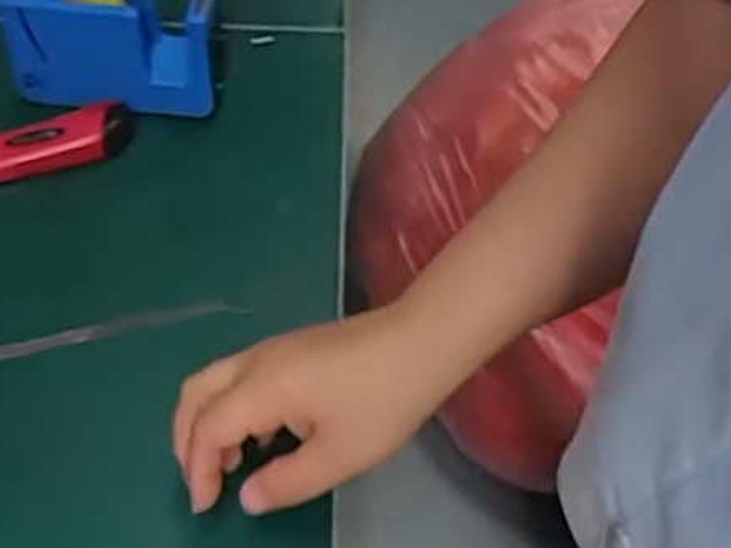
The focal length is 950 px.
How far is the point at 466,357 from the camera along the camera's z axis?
40.7 centimetres

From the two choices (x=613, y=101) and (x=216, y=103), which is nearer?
(x=613, y=101)

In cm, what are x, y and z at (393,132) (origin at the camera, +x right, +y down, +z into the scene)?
(3.9, -20.0, 134.5)

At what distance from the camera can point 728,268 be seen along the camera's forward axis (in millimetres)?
219

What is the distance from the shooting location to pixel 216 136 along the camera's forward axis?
2.018 feet

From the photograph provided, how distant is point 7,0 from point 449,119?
0.756 meters

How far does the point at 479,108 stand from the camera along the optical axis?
1.259 m

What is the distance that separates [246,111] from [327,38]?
0.091m

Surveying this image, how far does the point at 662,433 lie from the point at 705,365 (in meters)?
0.027

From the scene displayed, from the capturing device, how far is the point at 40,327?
562 millimetres

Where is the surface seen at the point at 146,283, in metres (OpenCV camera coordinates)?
(-0.137, 0.006, 0.585)

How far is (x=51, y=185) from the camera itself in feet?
1.902

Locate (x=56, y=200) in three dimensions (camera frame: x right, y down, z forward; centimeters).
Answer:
(-18.9, -4.5, 57.2)

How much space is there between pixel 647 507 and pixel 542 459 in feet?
3.117

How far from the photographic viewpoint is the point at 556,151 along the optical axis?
1.334 ft

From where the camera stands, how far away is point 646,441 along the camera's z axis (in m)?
0.248

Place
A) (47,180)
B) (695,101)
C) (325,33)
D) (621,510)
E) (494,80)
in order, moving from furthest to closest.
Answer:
(494,80) → (325,33) → (47,180) → (695,101) → (621,510)

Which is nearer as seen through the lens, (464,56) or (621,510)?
(621,510)

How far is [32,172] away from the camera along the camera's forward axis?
1.909ft

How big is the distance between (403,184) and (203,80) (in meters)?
0.661

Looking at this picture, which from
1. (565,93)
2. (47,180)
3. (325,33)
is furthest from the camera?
(565,93)

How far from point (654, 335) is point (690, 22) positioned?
0.618ft

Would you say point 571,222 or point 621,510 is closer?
point 621,510
